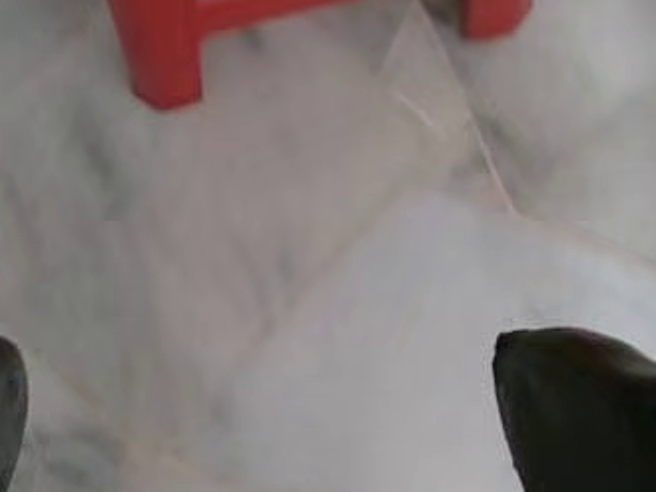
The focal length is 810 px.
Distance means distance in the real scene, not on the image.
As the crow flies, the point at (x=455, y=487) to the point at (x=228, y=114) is 35.8 cm.
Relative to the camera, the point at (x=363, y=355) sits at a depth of 64.9 cm.
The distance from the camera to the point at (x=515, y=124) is 68.9 cm.
